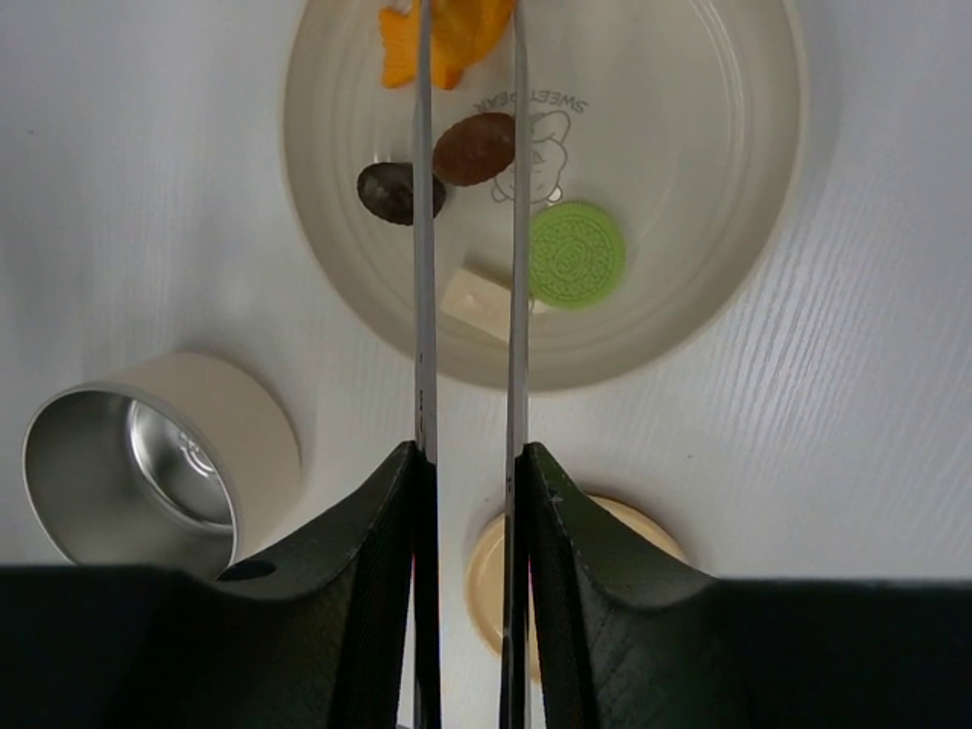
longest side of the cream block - 3.0 cm
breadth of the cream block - 2.1 cm
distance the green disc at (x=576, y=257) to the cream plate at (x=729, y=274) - 5.9 cm
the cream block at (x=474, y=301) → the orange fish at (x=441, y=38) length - 10.0 cm
